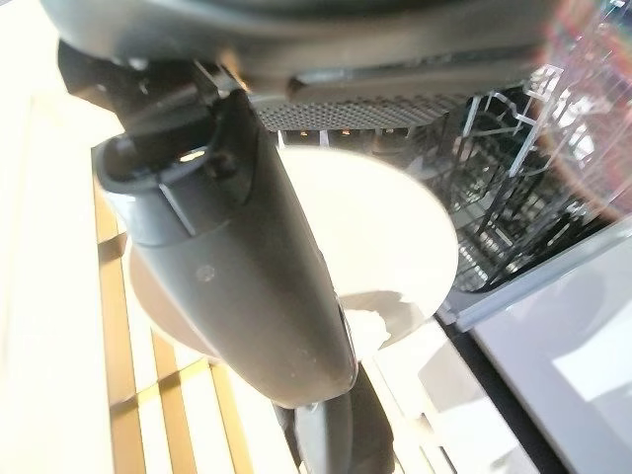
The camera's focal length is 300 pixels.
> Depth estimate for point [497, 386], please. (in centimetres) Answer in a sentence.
The depth of point [497, 386] is 27.7 cm.
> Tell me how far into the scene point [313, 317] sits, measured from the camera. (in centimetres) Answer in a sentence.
Measured from the camera, point [313, 317] is 7.8 cm away.
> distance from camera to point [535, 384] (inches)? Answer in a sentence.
Point [535, 384] sits 10.7 in from the camera.
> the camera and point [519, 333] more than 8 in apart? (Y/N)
Y
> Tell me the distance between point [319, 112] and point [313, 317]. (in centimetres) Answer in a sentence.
Going straight from point [319, 112] to point [313, 317] covers 5.2 cm.
